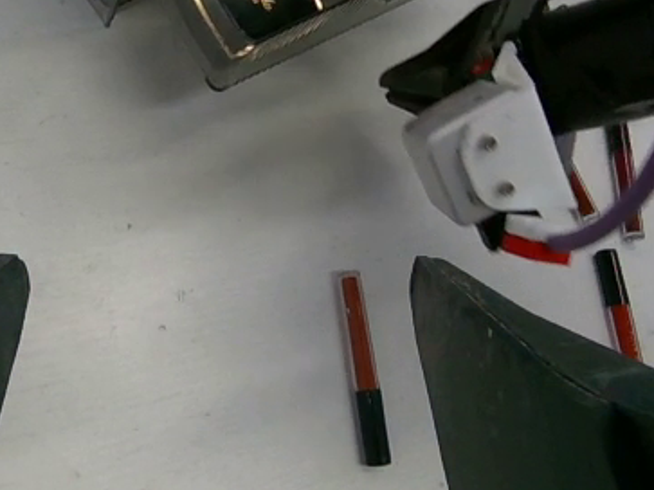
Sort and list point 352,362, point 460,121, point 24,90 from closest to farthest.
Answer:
1. point 460,121
2. point 24,90
3. point 352,362

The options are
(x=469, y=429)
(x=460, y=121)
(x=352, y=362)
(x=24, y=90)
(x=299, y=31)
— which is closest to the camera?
(x=469, y=429)

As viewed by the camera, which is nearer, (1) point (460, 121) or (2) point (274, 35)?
(1) point (460, 121)

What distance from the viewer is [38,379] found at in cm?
32.3

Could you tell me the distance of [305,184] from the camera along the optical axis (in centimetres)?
42.1

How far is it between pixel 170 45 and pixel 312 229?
0.451ft

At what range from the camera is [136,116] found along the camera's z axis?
15.08 inches

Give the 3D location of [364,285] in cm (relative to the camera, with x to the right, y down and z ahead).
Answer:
(2.1, 2.3, 42.0)

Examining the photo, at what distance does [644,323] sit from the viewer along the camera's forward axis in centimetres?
51.3

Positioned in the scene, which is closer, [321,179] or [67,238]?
[67,238]

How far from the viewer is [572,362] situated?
0.305 ft

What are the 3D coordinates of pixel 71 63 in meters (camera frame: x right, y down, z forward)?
(-0.142, -0.100, 0.374)

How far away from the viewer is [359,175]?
1.445ft

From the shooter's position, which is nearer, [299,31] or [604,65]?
[604,65]

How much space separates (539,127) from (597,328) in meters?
0.269

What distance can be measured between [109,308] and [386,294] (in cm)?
16.3

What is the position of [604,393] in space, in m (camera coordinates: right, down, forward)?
(0.030, 0.016, 0.081)

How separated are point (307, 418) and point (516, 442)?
0.291 m

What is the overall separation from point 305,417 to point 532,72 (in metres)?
0.204

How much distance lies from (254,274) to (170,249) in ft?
0.161

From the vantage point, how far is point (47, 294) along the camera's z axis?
1.099 feet

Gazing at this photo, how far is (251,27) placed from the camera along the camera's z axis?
1.039ft

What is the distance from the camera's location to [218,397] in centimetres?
36.1
